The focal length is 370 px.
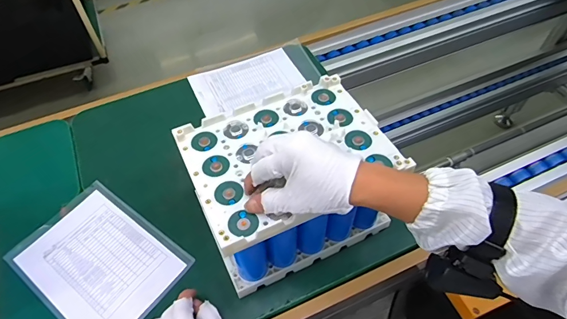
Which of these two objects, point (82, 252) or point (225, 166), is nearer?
point (225, 166)

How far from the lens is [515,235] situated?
34.6 centimetres

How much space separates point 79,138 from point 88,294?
30.8 cm

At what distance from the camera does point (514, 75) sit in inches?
52.75

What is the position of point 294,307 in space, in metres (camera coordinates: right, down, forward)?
(0.014, 0.198, 0.494)

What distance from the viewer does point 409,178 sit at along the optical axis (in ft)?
1.21

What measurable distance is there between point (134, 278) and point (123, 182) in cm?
17.2

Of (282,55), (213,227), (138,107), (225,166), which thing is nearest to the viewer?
(213,227)

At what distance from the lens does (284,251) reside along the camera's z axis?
478mm

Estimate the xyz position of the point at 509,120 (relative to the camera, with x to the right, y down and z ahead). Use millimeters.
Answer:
(1076, -185, 1825)

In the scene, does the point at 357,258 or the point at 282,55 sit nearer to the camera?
the point at 357,258

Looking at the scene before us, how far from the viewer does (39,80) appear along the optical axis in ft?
6.15

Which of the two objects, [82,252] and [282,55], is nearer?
[82,252]

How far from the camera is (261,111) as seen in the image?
1.621 ft

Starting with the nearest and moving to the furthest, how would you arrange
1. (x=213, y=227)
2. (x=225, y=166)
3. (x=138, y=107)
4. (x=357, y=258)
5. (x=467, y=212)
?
(x=467, y=212)
(x=213, y=227)
(x=225, y=166)
(x=357, y=258)
(x=138, y=107)

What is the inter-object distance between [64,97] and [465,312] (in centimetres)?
212.3

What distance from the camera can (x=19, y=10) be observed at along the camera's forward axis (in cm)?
163.2

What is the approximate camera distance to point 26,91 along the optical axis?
1893 mm

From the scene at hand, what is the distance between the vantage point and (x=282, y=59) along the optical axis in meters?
0.80

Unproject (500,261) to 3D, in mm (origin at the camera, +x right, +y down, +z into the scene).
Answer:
(203, 96, 354)

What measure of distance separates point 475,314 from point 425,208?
0.23 meters

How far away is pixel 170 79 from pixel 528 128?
121.5cm

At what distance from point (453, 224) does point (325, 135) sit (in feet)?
0.58
